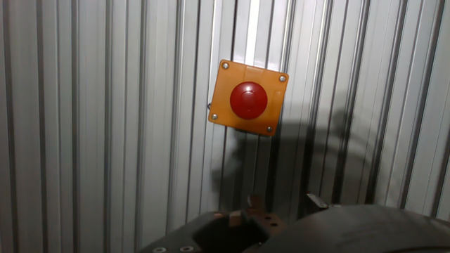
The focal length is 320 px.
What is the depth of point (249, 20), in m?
0.40
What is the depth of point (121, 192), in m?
0.45
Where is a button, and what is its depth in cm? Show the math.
Pixel: (247, 100)
Endpoints: (248, 81), (248, 119)
Size in the image = 119 - 81 = 38 px
True size ~ 4.0 cm
Distance from the camera = focal length * true size / size in the image = 320 * 4.0 / 38 = 33.7 cm
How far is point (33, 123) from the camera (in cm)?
43.1
